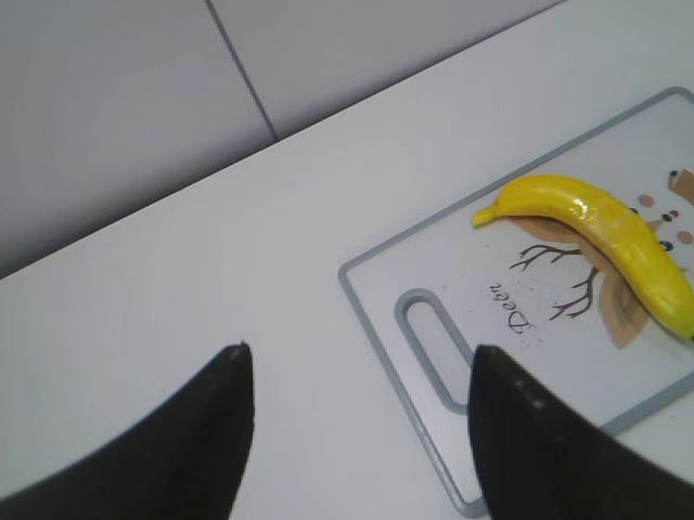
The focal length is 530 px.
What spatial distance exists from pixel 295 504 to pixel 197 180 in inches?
14.96

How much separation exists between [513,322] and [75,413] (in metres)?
0.400

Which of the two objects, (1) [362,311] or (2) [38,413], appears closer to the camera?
(1) [362,311]

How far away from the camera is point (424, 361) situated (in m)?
0.427

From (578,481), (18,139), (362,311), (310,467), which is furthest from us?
(18,139)

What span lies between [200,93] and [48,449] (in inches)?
14.24

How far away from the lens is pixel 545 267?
0.443 m

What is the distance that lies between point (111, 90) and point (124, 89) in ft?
0.037

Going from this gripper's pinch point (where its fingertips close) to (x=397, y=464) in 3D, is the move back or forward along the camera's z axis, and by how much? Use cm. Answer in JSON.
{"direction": "forward", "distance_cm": 28.1}

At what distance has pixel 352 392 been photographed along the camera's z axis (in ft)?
1.432

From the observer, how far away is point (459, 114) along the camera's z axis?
1.839 feet

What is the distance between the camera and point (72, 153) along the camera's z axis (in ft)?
1.763

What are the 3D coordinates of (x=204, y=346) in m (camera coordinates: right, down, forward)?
(-0.135, 0.094, 0.495)

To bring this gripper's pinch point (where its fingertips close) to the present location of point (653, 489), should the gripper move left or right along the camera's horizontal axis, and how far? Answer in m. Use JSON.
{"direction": "right", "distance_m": 0.036}

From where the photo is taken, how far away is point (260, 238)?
543 millimetres

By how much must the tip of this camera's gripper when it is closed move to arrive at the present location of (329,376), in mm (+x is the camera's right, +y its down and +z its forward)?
(-20, 79, 329)

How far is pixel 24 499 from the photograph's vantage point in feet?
0.210

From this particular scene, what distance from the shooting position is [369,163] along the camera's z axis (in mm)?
558

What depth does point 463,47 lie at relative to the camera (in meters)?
0.624

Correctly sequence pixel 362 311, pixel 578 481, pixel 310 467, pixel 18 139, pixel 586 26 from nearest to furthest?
1. pixel 578 481
2. pixel 310 467
3. pixel 362 311
4. pixel 18 139
5. pixel 586 26

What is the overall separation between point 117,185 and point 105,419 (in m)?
0.251

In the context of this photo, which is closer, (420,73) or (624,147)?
(624,147)

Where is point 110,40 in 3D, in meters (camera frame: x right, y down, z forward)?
(-0.207, -0.176, 0.463)

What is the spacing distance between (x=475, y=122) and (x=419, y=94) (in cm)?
7.9

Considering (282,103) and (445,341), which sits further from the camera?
(282,103)

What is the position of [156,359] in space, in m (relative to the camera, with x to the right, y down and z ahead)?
(-0.181, 0.107, 0.501)

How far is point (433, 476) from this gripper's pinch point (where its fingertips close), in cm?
30.9
